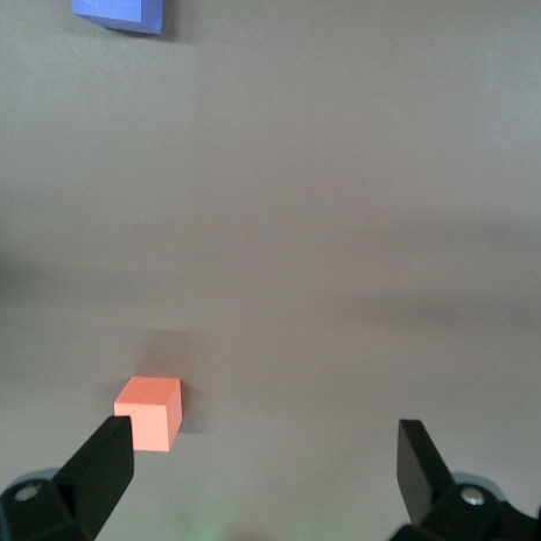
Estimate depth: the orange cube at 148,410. Roughly 51.4cm
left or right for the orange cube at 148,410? Left
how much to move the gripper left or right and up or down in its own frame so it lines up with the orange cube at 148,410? 15.8cm left / 14.9cm down
